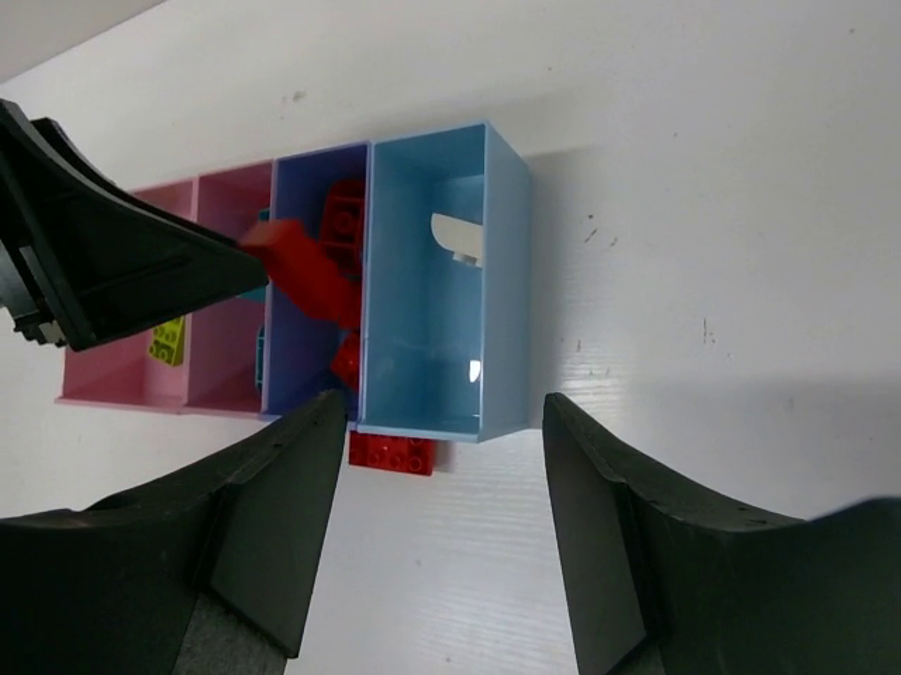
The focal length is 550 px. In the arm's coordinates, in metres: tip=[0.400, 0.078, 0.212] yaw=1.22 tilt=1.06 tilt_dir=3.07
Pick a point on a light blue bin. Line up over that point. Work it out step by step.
Light blue bin: pixel (445, 319)
Going straight down, the gripper lands at: (607, 403)
Gap right in the image ≈ -0.104 m
Gap up in the image ≈ 0.055 m
Image right, in the arm's axes = (cos(yaw), sin(yaw)) = (cos(1.22), sin(1.22)) = (0.344, 0.939)
Image up, in the arm's axes = (-sin(yaw), cos(yaw)) = (-0.939, 0.344)
Move = gap right × image right + gap up × image up = -0.104 × (0.344, 0.939) + 0.055 × (-0.939, 0.344) = (-0.087, -0.079) m
Goal = tip + move = (0.400, 0.078) + (-0.087, -0.079) = (0.313, -0.001) m
Distance to move = √((-0.087)² + (-0.079)²) = 0.118 m
Already lined up (within 0.02 m)? 0.118 ≥ 0.02, so no
